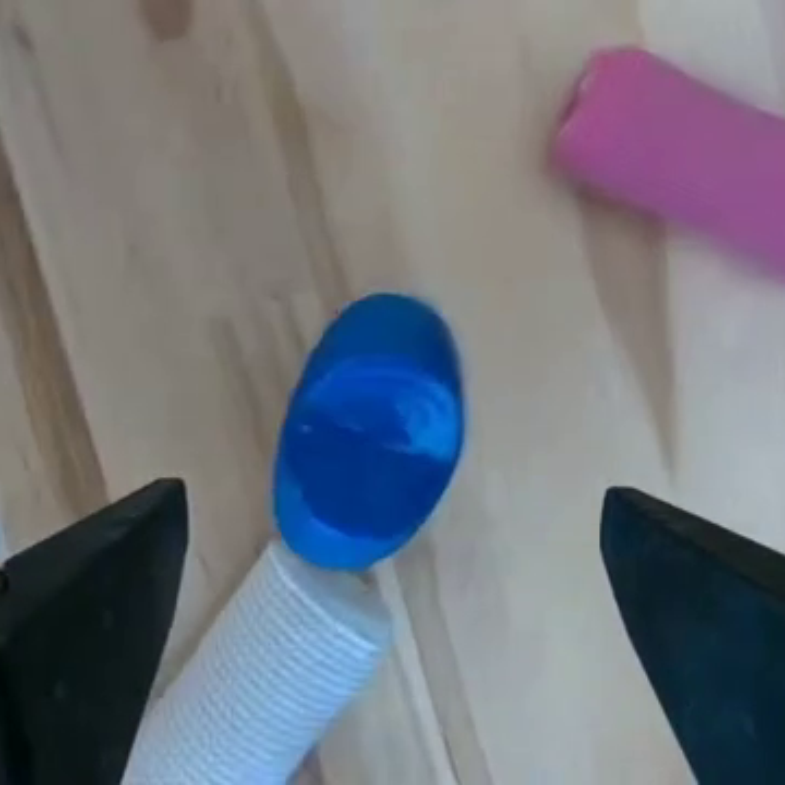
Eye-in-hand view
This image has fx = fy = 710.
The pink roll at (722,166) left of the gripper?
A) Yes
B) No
B) No
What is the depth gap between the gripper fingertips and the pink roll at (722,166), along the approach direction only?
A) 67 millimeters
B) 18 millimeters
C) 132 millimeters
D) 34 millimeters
C) 132 millimeters
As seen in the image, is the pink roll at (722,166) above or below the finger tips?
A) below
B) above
B) above
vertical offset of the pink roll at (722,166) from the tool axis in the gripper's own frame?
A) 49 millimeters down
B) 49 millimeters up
B) 49 millimeters up
